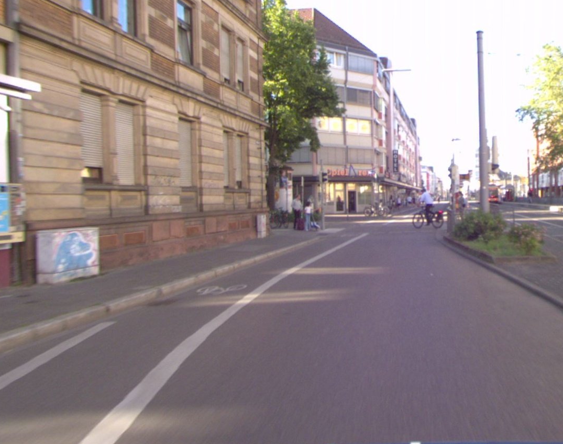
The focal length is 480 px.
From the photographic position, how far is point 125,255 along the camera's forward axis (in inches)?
502

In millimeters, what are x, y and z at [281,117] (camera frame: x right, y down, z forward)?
(446, -8135, 38303)

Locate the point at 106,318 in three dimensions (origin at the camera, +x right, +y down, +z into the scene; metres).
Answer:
(-2.44, 1.43, 8.27)

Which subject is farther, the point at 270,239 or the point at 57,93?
the point at 270,239

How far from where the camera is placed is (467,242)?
12.3m

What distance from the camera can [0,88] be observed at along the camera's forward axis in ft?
28.9

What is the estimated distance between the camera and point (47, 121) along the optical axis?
1090 cm

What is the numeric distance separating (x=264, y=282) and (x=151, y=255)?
13.3 feet

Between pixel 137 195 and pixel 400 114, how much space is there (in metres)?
59.2

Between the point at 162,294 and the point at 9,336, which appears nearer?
the point at 9,336

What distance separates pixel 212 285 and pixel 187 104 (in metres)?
6.63

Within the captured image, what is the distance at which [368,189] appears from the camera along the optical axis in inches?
1882

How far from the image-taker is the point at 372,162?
1885 inches

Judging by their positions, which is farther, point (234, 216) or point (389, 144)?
point (389, 144)

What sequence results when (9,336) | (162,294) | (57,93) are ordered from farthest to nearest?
(57,93) → (162,294) → (9,336)

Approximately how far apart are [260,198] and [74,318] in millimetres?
12734

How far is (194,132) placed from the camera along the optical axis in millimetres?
16165

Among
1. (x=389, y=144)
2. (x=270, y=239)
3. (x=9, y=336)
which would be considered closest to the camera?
(x=9, y=336)

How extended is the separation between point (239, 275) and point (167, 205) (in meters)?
3.63

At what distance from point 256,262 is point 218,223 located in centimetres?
387

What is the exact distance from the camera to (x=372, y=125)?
157 feet

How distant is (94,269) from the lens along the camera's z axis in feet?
36.7

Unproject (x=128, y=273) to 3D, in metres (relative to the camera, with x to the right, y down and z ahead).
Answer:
(-3.20, 1.13, 12.29)
